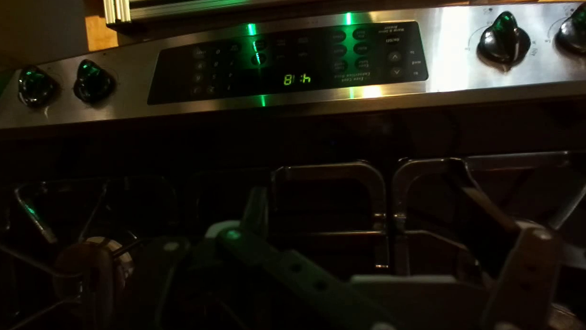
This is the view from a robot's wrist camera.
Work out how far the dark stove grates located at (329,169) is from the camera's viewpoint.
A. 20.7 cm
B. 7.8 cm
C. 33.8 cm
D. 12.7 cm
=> C. 33.8 cm
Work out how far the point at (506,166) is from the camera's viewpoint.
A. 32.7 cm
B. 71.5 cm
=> A. 32.7 cm
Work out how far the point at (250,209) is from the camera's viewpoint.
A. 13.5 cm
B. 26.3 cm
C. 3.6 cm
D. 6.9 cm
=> A. 13.5 cm
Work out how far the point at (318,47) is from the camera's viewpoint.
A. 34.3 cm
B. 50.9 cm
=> A. 34.3 cm
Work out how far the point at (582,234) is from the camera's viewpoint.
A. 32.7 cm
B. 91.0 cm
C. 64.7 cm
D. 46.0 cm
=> A. 32.7 cm
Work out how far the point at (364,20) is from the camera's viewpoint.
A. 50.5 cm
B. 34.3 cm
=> B. 34.3 cm
